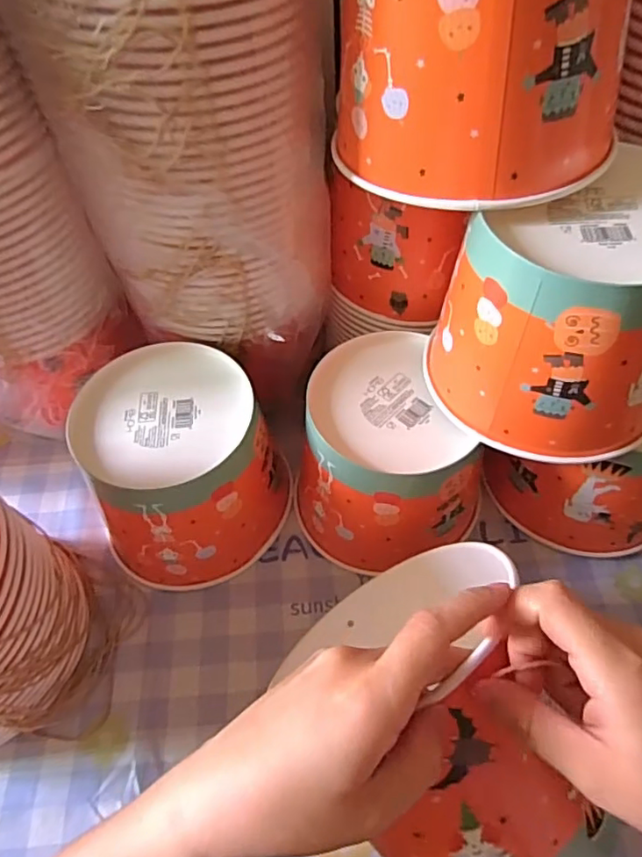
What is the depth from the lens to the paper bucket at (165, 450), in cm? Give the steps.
Edge pixels: (130, 350), (230, 578)
Actual size across the view ~ 19.6 cm
Size in the image = sqrt((230 - 130)**2 + (578 - 350)**2) = 249 px
Focal length ~ 570 px
Distance = focal length * actual size / size in the image = 570 * 19.6 / 249 = 44.9 cm
